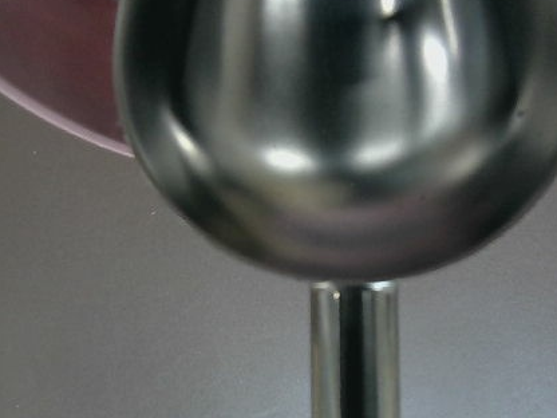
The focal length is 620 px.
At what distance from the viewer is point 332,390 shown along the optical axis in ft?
0.32

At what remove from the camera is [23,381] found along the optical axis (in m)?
0.33

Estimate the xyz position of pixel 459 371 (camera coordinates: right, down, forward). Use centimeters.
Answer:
(11.4, 10.2, 38.0)

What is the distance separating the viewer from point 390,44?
3.54 inches

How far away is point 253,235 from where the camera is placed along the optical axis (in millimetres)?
103

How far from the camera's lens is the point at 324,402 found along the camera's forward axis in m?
0.10

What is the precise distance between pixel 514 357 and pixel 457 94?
0.33 m

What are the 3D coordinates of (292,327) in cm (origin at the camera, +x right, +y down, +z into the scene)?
(0.8, 6.6, 34.0)

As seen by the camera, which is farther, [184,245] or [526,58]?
[184,245]

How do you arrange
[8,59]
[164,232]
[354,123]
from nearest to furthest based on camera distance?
[354,123] < [8,59] < [164,232]

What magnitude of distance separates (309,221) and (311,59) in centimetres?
2.4

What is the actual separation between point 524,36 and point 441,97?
1.7 centimetres

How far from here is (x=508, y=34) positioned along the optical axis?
0.09 metres

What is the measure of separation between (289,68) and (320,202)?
0.067ft

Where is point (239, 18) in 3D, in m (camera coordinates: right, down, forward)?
(-0.006, -0.027, 0.091)

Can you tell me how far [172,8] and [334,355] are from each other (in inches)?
2.35

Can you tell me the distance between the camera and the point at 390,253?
9.9cm

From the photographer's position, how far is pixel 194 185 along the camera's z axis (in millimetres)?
103

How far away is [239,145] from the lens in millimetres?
96

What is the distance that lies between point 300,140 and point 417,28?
0.075 feet

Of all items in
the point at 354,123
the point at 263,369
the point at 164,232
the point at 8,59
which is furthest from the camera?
the point at 263,369

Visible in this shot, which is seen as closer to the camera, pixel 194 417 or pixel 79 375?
pixel 79 375

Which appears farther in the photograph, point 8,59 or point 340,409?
point 8,59
